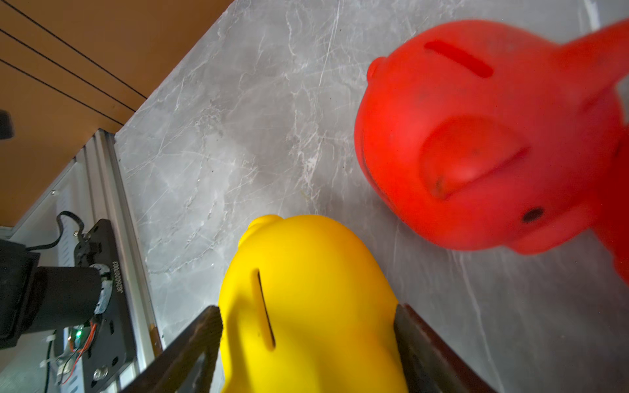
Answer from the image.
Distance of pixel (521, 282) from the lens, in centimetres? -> 13.9 centimetres
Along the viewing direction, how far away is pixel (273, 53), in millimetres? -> 297 millimetres
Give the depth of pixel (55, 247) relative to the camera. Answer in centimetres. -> 35.2 centimetres
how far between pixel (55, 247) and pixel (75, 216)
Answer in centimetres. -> 6.0 centimetres
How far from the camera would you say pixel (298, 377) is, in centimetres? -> 7.7 centimetres
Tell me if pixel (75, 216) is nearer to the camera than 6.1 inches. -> no
